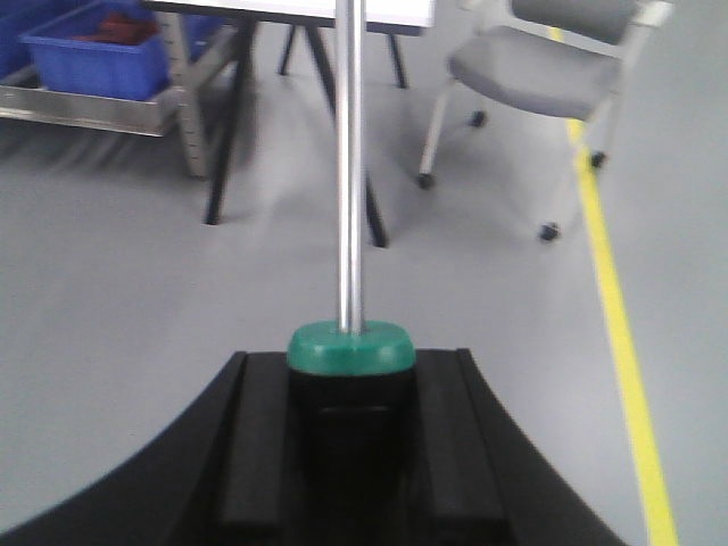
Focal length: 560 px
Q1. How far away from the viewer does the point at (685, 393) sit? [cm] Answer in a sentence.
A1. Measured from the camera, the point at (685, 393) is 140.4 cm away.

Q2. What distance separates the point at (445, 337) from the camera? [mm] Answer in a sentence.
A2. From the viewpoint of this photo, the point at (445, 337) is 1488 mm away.

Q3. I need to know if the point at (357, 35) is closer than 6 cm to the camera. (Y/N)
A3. N.

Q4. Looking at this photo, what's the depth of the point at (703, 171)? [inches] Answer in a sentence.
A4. From the viewpoint of this photo, the point at (703, 171) is 83.1 in away.

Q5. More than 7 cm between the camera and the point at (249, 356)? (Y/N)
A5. Y.

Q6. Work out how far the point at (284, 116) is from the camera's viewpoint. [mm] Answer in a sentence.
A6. The range from the camera to the point at (284, 116) is 2265 mm.

